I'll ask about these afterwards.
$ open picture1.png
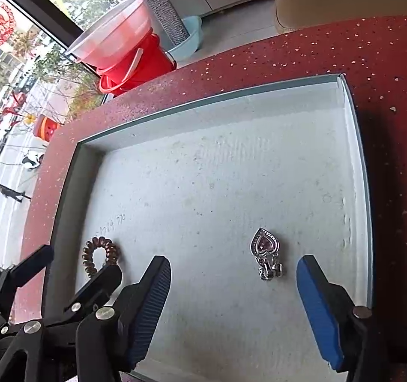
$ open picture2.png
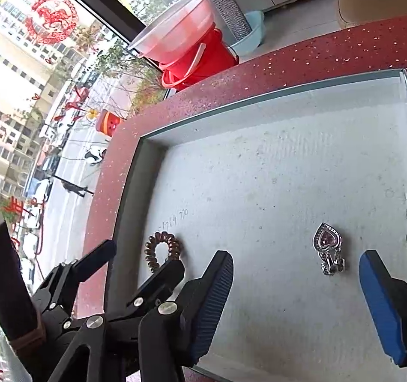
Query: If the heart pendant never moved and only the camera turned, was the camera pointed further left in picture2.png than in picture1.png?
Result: yes
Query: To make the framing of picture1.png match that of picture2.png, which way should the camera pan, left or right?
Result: left
